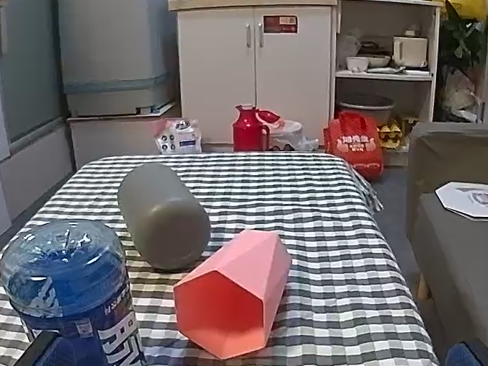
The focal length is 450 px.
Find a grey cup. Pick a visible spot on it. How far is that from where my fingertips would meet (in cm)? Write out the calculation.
Where the fingertips would meet: pixel (265, 331), depth ≈ 12.9 cm
Grey cup: pixel (162, 214), depth ≈ 36.4 cm
Forward = object depth - fingertip depth = 36.4 - 12.9 = 23.5 cm
Right of the fingertips ≈ -8.4 cm
Down from the fingertips ≈ -3.2 cm
Distance = √(forward² + right² + down²) = √(23.5² + (-8.4)² + (-3.2)²) = 25.2 cm
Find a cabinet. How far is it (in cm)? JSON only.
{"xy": [255, 63], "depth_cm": 192.4}
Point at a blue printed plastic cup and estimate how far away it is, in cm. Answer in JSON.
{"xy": [76, 302], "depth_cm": 20.0}
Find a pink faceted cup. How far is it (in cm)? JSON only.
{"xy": [235, 294], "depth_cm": 27.1}
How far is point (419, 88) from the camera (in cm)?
207.5
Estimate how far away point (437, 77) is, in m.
2.040
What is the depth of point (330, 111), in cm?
197.9
